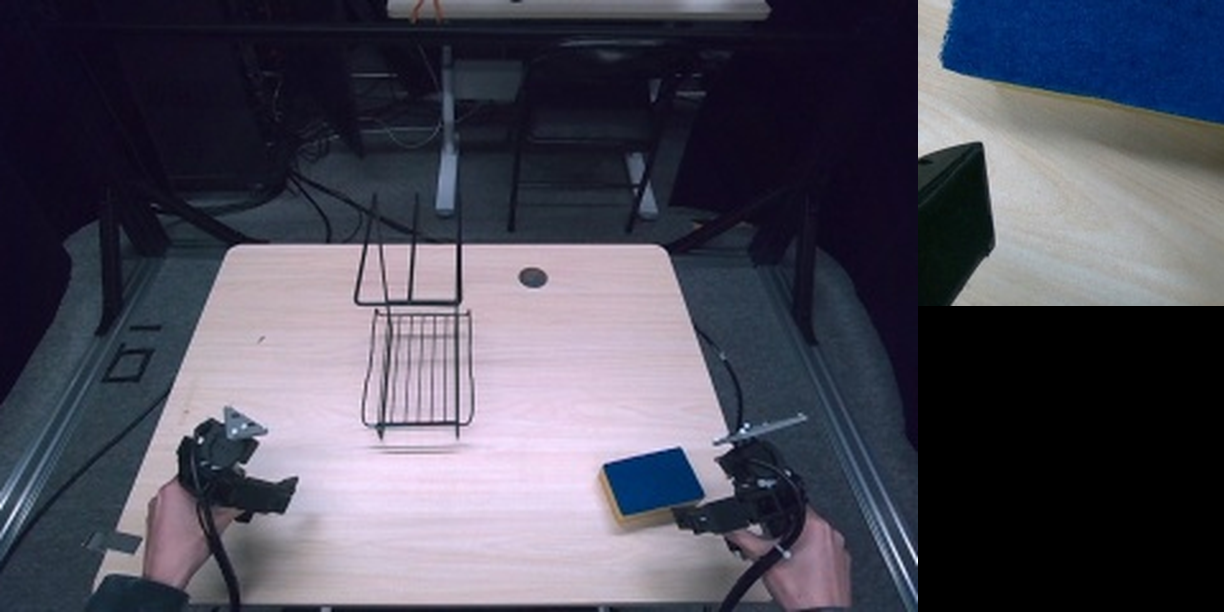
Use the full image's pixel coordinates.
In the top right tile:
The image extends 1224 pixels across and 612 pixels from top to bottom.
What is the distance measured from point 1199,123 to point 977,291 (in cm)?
10.0

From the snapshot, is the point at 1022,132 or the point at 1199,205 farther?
the point at 1022,132

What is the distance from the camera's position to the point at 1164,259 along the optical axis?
159mm

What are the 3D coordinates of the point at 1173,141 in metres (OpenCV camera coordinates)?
(0.035, -0.004, 0.158)

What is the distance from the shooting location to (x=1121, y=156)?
0.164 meters

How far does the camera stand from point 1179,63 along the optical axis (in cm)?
12.5

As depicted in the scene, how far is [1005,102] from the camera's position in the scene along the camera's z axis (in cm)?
18.0

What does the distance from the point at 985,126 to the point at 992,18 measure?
49 mm

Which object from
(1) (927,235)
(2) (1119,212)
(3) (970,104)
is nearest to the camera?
(1) (927,235)

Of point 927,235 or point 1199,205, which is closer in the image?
point 927,235

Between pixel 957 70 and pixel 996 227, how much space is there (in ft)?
0.199

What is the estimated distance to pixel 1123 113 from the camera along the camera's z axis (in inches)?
6.47

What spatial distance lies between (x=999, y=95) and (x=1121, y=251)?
0.237 ft

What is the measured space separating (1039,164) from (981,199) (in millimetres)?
82

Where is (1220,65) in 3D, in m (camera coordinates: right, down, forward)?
(0.040, -0.024, 0.121)

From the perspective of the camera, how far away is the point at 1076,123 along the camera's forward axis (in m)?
0.171

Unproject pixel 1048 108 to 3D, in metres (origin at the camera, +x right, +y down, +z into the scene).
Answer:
(-0.007, -0.016, 0.174)

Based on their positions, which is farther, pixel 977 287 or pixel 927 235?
pixel 977 287

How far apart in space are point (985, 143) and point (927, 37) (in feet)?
0.156

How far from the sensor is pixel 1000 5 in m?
0.144

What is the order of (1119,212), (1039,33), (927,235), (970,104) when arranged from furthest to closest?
(970,104) → (1119,212) → (1039,33) → (927,235)

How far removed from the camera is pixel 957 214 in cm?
8.5

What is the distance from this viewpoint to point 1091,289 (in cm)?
16.7
